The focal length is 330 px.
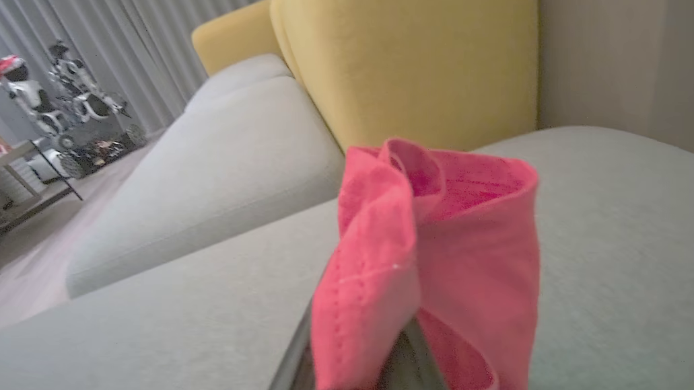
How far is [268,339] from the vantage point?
233 millimetres

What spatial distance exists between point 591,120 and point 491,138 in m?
0.136

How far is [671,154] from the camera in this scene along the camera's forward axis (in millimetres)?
303

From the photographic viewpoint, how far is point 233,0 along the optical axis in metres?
3.168

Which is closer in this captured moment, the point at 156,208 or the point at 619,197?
the point at 619,197

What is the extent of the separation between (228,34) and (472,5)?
8.118 ft

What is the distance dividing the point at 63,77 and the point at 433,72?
346.2 centimetres

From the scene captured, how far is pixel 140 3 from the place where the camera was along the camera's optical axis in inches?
119.43

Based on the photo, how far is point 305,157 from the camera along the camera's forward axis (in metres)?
0.629

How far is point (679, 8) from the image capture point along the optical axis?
33.7cm

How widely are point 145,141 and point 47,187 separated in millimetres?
922

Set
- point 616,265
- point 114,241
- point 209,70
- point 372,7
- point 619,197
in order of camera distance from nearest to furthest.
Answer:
point 616,265 → point 619,197 → point 372,7 → point 114,241 → point 209,70

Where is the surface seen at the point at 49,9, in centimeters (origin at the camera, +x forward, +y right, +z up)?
(290.8, -251.4, 157.5)

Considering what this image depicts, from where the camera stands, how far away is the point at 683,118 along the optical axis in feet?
1.260

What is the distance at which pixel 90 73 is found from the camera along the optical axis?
122.87 inches

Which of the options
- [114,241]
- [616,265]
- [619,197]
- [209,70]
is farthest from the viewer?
[209,70]

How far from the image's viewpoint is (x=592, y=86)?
45.4 cm

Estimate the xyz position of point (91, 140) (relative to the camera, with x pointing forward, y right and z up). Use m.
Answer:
(2.825, -2.118, 0.453)

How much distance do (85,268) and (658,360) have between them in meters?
0.732

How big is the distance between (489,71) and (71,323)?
0.608 metres

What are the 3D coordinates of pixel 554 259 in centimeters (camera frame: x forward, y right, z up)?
(22.4, 14.5, -4.5)

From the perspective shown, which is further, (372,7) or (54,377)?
(372,7)

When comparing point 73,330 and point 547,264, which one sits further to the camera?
point 73,330
